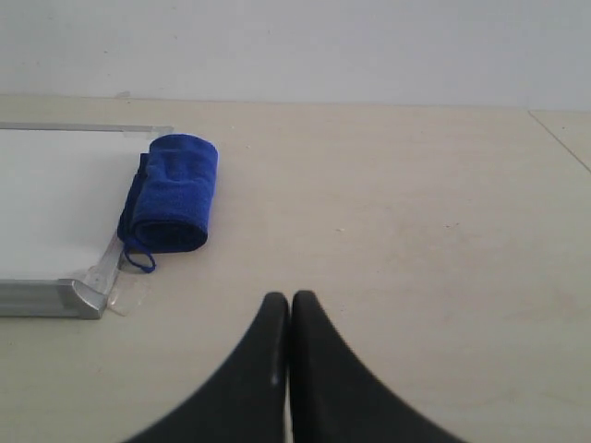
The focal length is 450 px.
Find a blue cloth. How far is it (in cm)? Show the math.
Location: (171, 194)
Endpoints: (129, 193), (210, 214)
Span in pixels = sqrt((210 - 129)**2 + (214 - 193)**2) = 84 px
Actual span ~ 8.1 cm
Distance = focal length * actual span / span in pixels = 450 * 8.1 / 84 = 43.4 cm
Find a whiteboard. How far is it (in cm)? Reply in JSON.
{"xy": [55, 194], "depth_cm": 46.7}
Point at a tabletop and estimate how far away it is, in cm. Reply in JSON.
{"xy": [559, 138], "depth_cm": 60.5}
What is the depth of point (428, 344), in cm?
32.7
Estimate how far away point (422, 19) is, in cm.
60.5
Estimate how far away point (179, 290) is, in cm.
36.5
